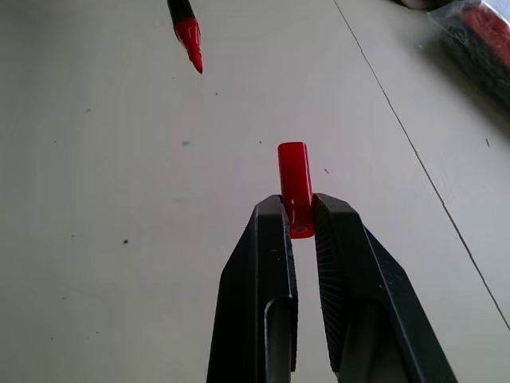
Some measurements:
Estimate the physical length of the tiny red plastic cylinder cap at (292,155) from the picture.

About 32mm, I think.

